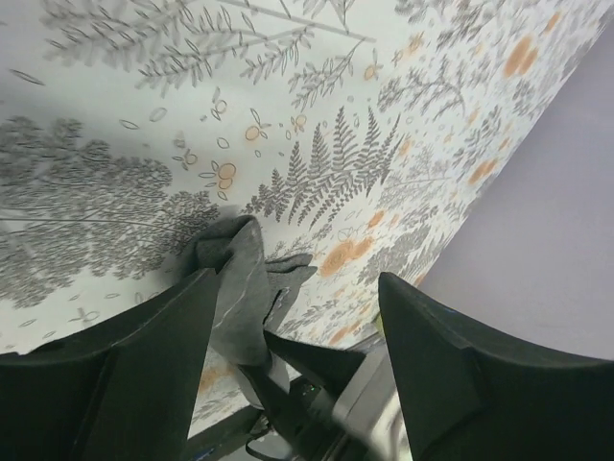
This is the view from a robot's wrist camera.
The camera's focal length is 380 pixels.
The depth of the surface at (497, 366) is 6.1 cm.
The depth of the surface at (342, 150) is 26.2 cm.
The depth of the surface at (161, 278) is 21.7 cm.
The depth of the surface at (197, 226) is 21.0 cm.
